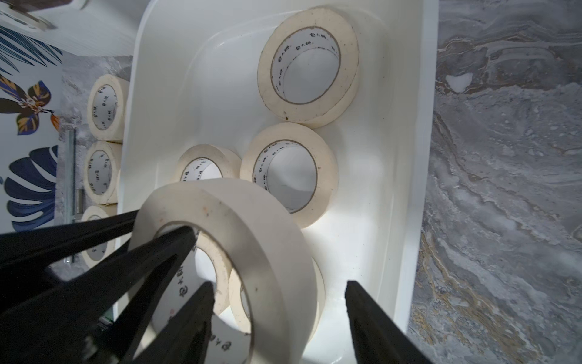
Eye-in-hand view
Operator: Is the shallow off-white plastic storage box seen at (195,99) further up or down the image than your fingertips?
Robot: In the image, the shallow off-white plastic storage box seen at (195,99) appears further up.
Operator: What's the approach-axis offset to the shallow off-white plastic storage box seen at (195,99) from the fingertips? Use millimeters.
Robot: Still 288 mm.
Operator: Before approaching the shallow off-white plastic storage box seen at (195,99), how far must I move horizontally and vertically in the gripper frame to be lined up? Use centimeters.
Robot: The gripper should go 14.5 cm to the left and 4.7 cm up.
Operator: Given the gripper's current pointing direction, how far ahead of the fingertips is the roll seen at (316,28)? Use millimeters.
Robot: 209 mm along the approach axis.
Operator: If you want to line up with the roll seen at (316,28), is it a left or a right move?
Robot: Hmm, right.
